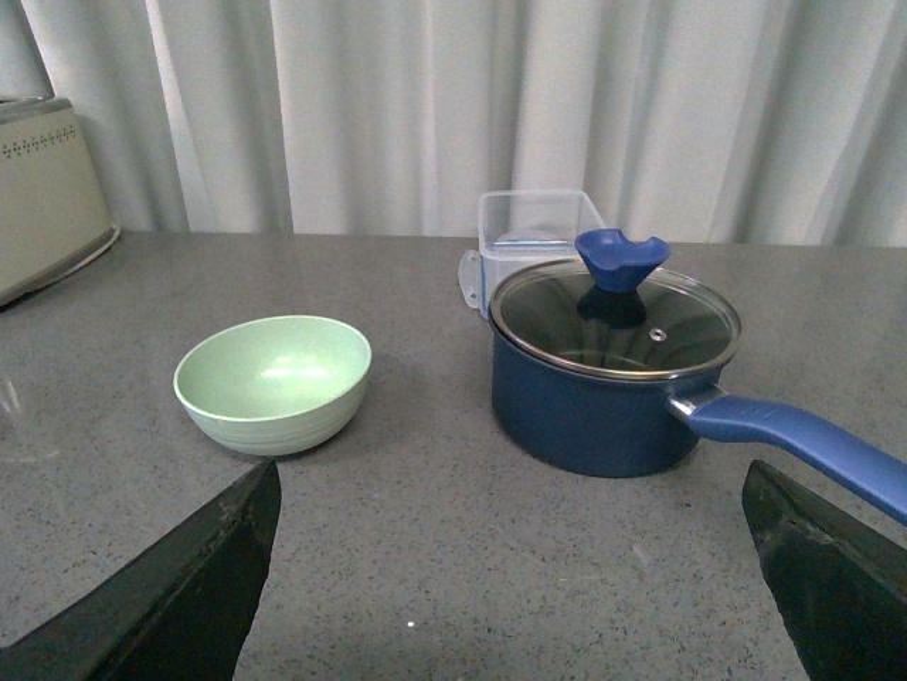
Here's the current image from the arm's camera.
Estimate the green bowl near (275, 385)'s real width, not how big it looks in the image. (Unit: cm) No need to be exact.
12
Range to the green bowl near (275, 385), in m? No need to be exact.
0.45
